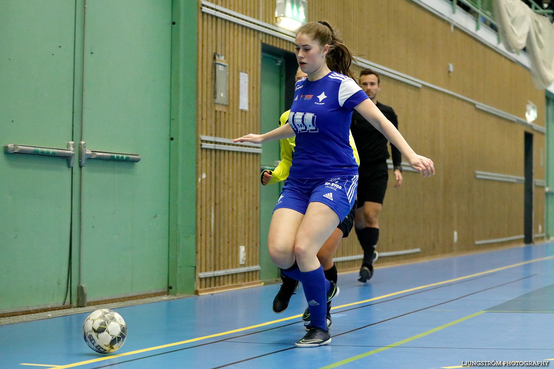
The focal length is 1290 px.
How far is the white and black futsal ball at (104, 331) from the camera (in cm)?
669.1
